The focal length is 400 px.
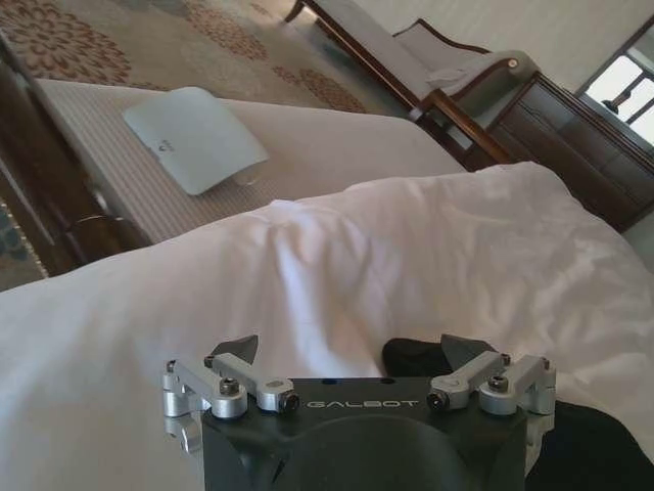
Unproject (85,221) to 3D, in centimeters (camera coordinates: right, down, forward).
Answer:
(-17.8, -2.1, 29.3)

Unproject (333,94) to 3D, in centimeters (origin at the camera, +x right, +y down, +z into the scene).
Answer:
(2.7, -103.9, 268.2)

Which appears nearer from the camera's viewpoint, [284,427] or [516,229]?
[284,427]

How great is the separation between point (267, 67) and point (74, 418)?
2.497 m

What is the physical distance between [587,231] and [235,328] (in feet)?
3.862

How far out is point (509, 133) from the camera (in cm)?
280.6

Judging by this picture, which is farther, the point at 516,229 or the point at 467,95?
the point at 467,95

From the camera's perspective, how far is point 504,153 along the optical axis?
153.6 centimetres

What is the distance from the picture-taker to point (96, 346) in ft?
0.591

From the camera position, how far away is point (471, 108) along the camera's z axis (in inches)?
115.08

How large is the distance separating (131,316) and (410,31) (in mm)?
3734

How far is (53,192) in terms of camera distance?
0.302 m

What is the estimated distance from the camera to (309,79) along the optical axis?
8.574ft

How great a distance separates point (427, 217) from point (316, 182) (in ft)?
1.242

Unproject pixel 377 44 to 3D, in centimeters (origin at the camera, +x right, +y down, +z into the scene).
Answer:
(35.1, -150.9, 294.0)

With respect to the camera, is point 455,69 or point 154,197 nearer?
point 154,197

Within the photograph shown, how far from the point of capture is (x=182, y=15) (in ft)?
7.100

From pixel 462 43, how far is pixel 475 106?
27.36 inches

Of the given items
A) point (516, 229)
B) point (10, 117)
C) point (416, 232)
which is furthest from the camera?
point (516, 229)

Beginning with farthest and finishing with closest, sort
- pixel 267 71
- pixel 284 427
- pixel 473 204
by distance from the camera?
pixel 267 71 → pixel 473 204 → pixel 284 427

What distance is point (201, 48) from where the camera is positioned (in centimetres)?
203.1

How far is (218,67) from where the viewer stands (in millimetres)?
1994

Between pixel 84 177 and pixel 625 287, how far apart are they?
1036 millimetres
